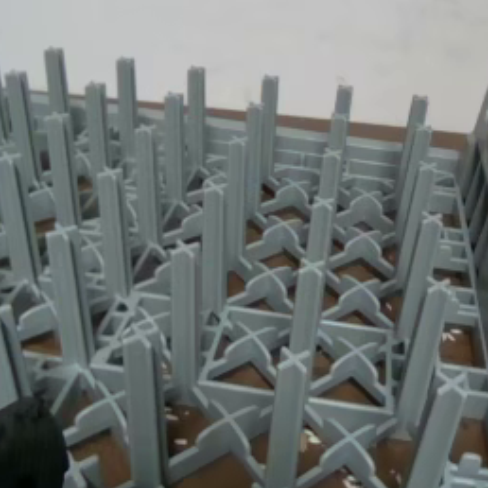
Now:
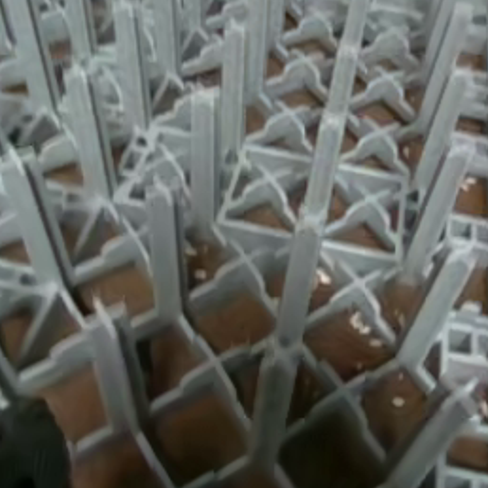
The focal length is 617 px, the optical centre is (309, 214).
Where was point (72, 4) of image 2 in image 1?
[59, 182]
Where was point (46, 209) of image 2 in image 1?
[18, 368]
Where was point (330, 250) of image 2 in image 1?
[317, 406]
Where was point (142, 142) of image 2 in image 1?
[123, 308]
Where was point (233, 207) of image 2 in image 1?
[215, 366]
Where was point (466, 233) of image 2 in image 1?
[457, 382]
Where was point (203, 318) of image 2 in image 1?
out of view
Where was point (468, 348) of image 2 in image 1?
out of view
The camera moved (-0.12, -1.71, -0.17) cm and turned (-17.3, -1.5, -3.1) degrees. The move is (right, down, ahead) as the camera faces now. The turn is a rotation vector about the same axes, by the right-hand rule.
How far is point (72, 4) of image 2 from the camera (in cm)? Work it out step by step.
Same point in image 1: (59, 182)
Lens distortion: small
With the camera's turn undone = (59, 182) rotated by (17.3, 1.5, 3.1) degrees = (69, -27)
Parallax in y = -27 - 4 = -31 px
Pixels from centre = -27 - 214 = -241 px
Depth = (focal length * move down - pixels from centre * move ahead) / parallax = (617 * (-1.71) - (-241) * (-0.17)) / (-31) = (-1055.07 - 40.97) / (-31) = -1096.04 / (-31) = 35.4 cm
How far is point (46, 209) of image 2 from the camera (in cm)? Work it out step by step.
Same point in image 1: (18, 368)
Lens distortion: small
With the camera's turn undone = (18, 368) rotated by (17.3, 1.5, 3.1) degrees = (42, 163)
Parallax in y = 163 - 209 = -46 px
Pixels from centre = 163 - 214 = -51 px
Depth = (focal length * move down - pixels from centre * move ahead) / parallax = (617 * (-1.71) - (-51) * (-0.17)) / (-46) = (-1055.07 - 8.67) / (-46) = -1063.74 / (-46) = 23.1 cm
